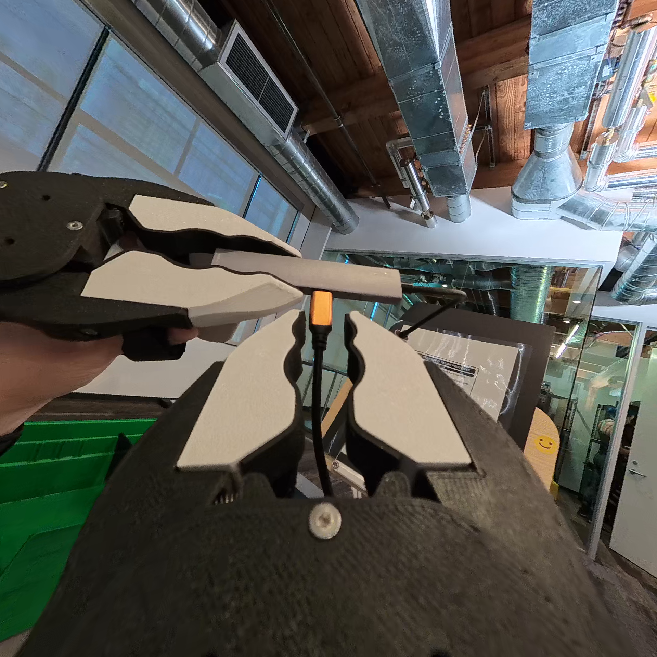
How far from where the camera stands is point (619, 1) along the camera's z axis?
122.2 cm

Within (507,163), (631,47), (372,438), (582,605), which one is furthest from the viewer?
(507,163)

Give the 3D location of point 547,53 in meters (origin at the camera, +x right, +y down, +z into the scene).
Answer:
(1.112, -1.397, 1.400)

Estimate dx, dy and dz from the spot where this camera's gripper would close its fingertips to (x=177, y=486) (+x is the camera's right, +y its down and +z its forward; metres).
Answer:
(-0.031, 0.041, -0.086)

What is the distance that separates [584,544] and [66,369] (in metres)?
4.560

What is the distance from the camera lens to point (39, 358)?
5.38 inches

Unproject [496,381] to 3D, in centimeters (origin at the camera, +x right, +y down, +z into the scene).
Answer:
(26.9, 8.4, 44.3)

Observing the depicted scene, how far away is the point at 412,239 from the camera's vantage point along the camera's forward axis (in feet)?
10.306

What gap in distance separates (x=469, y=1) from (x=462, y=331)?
2524 millimetres

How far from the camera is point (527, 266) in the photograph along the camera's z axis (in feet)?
10.869

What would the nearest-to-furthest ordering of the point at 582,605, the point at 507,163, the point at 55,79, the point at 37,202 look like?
the point at 582,605 → the point at 37,202 → the point at 55,79 → the point at 507,163

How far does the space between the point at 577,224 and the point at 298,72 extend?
9.306ft

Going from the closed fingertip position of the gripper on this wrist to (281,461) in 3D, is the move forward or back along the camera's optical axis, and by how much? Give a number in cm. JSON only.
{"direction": "back", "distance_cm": 7.4}

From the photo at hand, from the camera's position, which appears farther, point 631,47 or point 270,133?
point 270,133

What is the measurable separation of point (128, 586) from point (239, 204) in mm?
3584

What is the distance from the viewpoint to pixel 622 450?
10.752 ft

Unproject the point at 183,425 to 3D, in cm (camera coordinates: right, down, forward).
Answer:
(-3.8, 2.6, 7.2)

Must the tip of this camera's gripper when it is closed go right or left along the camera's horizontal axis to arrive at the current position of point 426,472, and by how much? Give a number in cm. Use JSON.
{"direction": "right", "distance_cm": 2.3}

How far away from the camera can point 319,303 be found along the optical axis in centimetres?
14.0

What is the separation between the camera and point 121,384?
255.3 cm

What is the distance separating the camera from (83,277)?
0.378 ft

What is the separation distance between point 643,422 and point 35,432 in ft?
16.268

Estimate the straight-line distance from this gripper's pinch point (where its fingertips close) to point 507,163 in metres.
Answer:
3.625

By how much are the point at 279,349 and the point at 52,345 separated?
0.404 feet

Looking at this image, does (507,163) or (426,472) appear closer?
(426,472)

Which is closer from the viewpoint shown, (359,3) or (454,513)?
(454,513)

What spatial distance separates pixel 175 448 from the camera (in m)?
0.067
